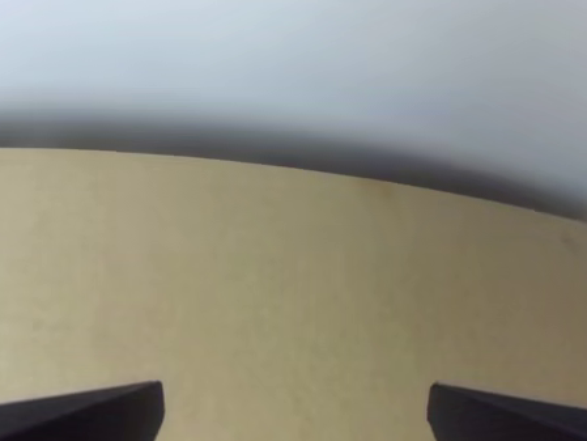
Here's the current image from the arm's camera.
Measure the straight-line distance from the spot at pixel (515,391) to the spot at pixel (238,416). [cm] Reply in plain English.
The spot at pixel (238,416) lies at a distance from the spot at pixel (515,391) of about 26.5 cm.
From the camera's point of view, is the spot at pixel (37,139) or the spot at pixel (238,416) farther away? Reply in plain English.
In terms of distance to the camera, between the spot at pixel (238,416) and the spot at pixel (37,139) the larger belongs to the spot at pixel (37,139).
Does the spot at pixel (334,207) sit beyond the 90 cm mark from the camera? Return a boolean.
False
What is the depth value of the spot at pixel (515,391) in cm? Reply in plain English.
The image puts the spot at pixel (515,391) at a depth of 36.3 cm.
depth of the spot at pixel (157,267)
[cm] Reply in plain English.
Along the camera's viewing axis, the spot at pixel (157,267) is 30.7 cm out.
how far the spot at pixel (250,293) from the spot at pixel (313,165)
[cm] Reply in plain English.
The vector from the spot at pixel (250,293) to the spot at pixel (313,165) has a length of 30.0 cm.
Any idea how far the spot at pixel (157,267) is from the spot at pixel (37,139) in cm? Reply in plain English.
The direct distance between the spot at pixel (157,267) and the spot at pixel (37,139) works out to 28.0 cm.
What's the camera depth reading for the spot at pixel (250,293) in cm? Reply in plain English.
The z-distance from the camera to the spot at pixel (250,293) is 32.2 cm.
